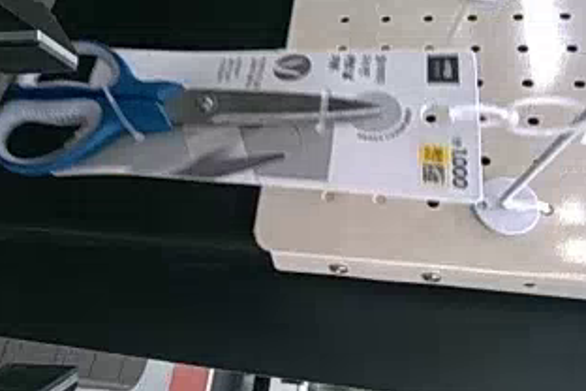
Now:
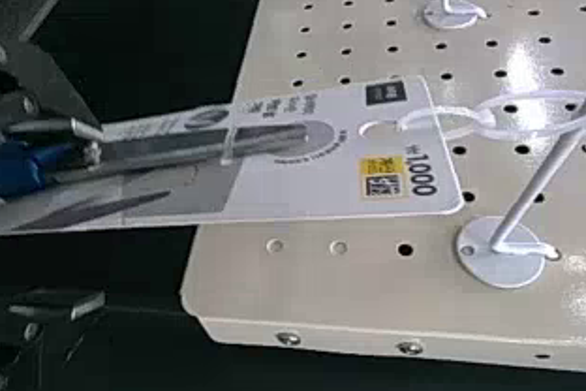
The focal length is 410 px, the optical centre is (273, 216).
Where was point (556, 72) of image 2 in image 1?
[571, 49]
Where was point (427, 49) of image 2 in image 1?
[460, 20]
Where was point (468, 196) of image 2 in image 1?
[486, 160]
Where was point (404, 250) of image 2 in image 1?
[432, 203]
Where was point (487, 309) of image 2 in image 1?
[492, 250]
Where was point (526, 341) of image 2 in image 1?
[519, 273]
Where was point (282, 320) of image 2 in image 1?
[335, 255]
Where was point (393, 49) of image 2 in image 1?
[429, 19]
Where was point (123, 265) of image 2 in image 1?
[197, 208]
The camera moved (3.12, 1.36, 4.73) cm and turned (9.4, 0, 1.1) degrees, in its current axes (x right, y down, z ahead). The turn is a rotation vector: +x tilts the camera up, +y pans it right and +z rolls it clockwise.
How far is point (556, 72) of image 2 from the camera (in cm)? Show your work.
Match in image 1: (571, 49)
Lens distortion: small
With the camera's turn undone = (571, 49) rotated by (-9.4, 0, -1.1) degrees = (553, 118)
Parallax in y = 118 - 72 = 46 px
Pixels from centre = 118 - 216 = -98 px
Depth = (focal length × move down - pixels from centre × move ahead) / parallax = (410 × 1.36 - (-98) × 4.73) / 46 = (557.6 - (-463.54)) / 46 = 1021.14 / 46 = 22.2 cm
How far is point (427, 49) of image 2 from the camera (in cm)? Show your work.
Match in image 1: (460, 20)
Lens distortion: small
With the camera's turn undone = (460, 20) rotated by (-9.4, 0, -1.1) degrees = (446, 94)
Parallax in y = 94 - 49 = 45 px
Pixels from centre = 94 - 216 = -122 px
Depth = (focal length × move down - pixels from centre × move ahead) / parallax = (410 × 1.36 - (-122) × 4.73) / 45 = (557.6 - (-577.06)) / 45 = 1134.66 / 45 = 25.2 cm
